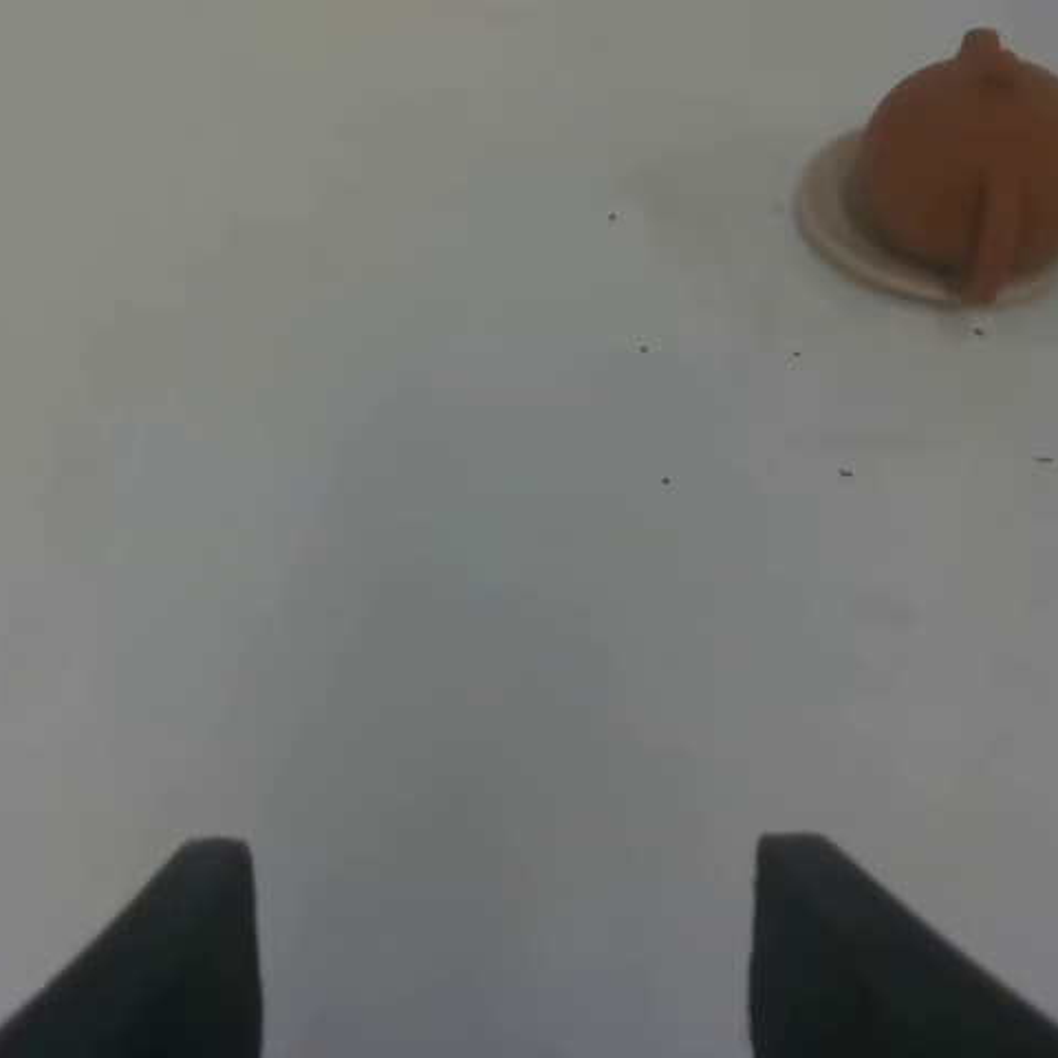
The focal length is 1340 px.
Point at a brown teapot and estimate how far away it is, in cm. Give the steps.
Location: (979, 166)
Edges: (912, 259), (1047, 72)
Span in pixels = sqrt((1047 - 912)**2 + (259 - 72)**2) = 231 px
Physical span ~ 8.3 cm
Distance from the camera = focal length * physical span / span in pixels = 1340 * 8.3 / 231 = 48.1 cm
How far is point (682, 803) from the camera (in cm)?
38.4
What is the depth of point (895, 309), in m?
0.49
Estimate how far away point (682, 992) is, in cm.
35.3
